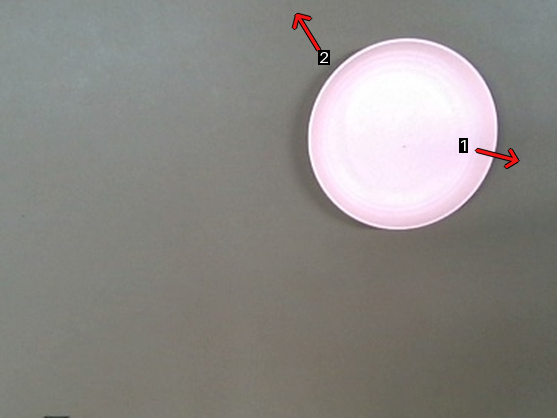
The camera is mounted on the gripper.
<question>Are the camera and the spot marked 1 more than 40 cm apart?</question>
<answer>Yes.</answer>
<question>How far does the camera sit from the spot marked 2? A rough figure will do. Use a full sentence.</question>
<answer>From the lens, the spot marked 2 is about 60 cm away.</answer>
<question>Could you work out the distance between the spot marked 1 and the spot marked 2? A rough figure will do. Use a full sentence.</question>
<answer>In the real scene, the spot marked 1 and the spot marked 2 are separated by 29 cm, point to point.</answer>
